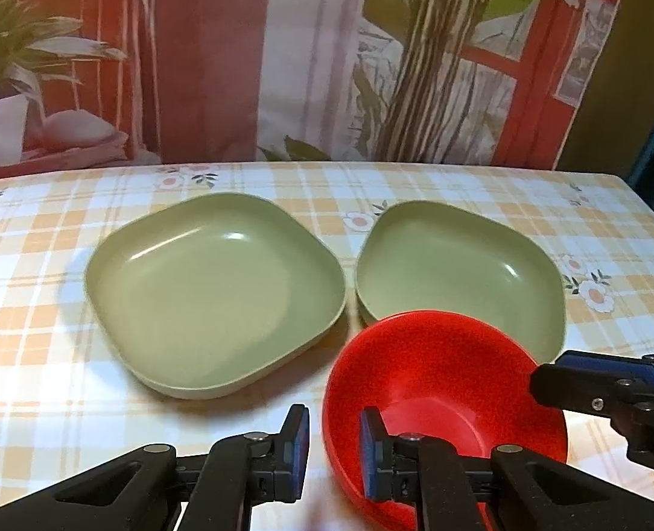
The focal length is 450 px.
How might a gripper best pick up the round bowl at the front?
Grasp its rim gently and keep it level.
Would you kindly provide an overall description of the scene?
Two shallow green dishes and a round red bowl rest on a table covered with a checked, floral cloth. Black gripper parts extend into the lower portion of the view. Behind the table is a printed backdrop showing plants, drapery and a red frame.
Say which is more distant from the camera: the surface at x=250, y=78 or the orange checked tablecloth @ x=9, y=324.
The surface at x=250, y=78.
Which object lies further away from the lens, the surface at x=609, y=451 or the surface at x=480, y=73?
The surface at x=480, y=73.
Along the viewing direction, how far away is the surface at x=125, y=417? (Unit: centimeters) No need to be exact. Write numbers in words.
Twenty-one centimetres.
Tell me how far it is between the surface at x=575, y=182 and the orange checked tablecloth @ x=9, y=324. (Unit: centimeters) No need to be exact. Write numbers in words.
Fifty-eight centimetres.
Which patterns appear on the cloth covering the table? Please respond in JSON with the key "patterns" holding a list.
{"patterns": ["checks", "flowers"]}
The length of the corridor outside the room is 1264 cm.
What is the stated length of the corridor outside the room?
1264 cm
